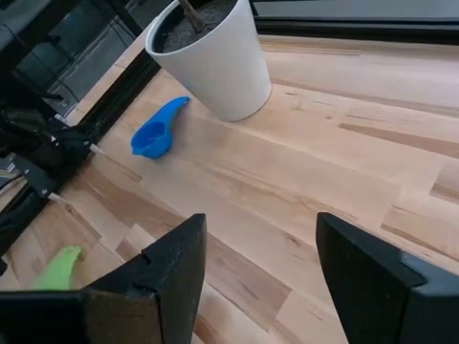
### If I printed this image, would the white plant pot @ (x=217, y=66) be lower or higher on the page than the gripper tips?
Higher

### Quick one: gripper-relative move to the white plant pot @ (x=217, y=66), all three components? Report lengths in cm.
Left 3 cm, up 5 cm and forward 27 cm

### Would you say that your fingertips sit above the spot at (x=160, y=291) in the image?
Yes

